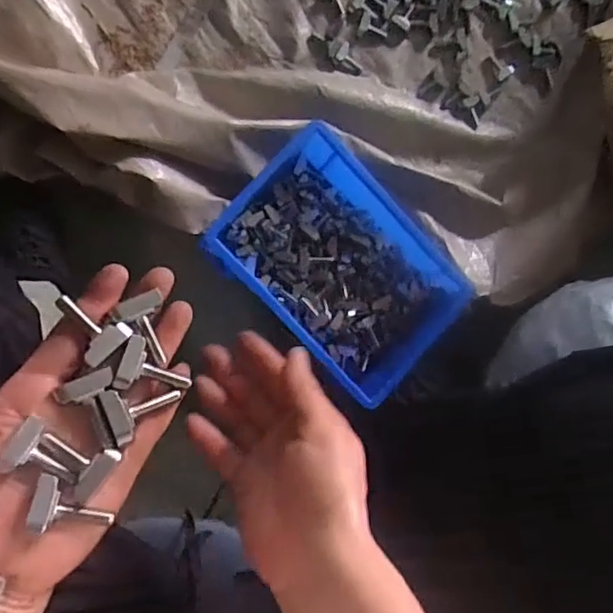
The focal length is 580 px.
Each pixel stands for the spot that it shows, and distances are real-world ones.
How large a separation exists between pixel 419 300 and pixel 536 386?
0.221 meters

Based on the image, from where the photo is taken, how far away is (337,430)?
0.280m

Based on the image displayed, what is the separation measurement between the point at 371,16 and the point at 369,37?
25mm

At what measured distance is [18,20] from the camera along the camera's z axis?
0.598m

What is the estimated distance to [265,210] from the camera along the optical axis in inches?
24.30

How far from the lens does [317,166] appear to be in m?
0.641

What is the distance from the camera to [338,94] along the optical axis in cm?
64.0

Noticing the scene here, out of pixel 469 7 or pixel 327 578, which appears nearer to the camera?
pixel 327 578

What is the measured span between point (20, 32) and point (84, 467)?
0.532 metres

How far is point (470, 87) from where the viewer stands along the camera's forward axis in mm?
698

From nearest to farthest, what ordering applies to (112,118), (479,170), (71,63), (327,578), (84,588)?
(327,578) → (84,588) → (112,118) → (71,63) → (479,170)

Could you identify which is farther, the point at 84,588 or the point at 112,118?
the point at 112,118

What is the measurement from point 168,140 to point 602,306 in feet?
1.466

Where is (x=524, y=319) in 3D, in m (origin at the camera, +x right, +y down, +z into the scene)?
(0.240, 0.014, 0.633)

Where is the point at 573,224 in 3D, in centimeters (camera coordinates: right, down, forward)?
(31.9, -9.8, 69.0)

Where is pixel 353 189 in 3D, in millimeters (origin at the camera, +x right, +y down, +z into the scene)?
(53, -130, 641)

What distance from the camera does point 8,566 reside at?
24.5 cm

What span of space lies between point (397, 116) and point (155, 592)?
531 mm

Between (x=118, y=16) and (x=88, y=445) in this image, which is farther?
(x=118, y=16)

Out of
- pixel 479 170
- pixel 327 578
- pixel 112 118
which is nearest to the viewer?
pixel 327 578

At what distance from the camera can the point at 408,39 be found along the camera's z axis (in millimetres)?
684

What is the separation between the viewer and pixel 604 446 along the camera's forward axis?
1.269 ft

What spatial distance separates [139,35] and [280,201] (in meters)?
0.240
